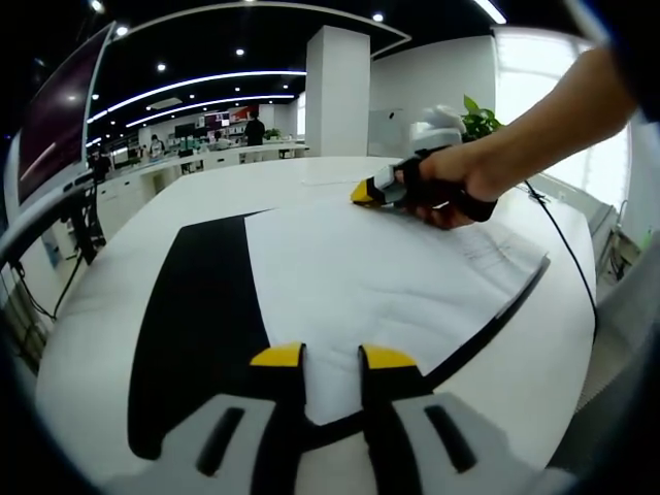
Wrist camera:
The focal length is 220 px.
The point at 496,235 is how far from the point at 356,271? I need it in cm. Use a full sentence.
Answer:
Measured in 3D, the distance from the point at 356,271 to the point at 496,235 is 23 centimeters.
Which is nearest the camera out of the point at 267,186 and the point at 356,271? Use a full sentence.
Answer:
Of the point at 267,186 and the point at 356,271, nearest the camera position is the point at 356,271.
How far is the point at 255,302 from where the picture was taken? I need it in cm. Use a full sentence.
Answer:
The point at 255,302 is at a depth of 16 centimeters.
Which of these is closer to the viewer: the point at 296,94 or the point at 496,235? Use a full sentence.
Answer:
Looking at the point at 296,94 and the point at 496,235, the camera sits closer to the point at 496,235.
